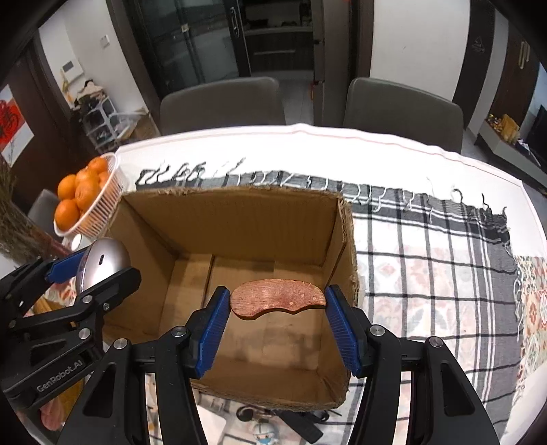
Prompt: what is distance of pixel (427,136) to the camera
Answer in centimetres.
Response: About 41.6cm.

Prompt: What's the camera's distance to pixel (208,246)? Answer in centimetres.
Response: About 26.1cm.

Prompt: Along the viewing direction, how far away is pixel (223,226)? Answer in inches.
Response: About 8.2in.

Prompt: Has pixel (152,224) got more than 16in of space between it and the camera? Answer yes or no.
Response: No.

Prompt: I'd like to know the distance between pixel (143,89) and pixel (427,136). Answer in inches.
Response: About 69.4in.

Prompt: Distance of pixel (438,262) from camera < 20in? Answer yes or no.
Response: Yes.

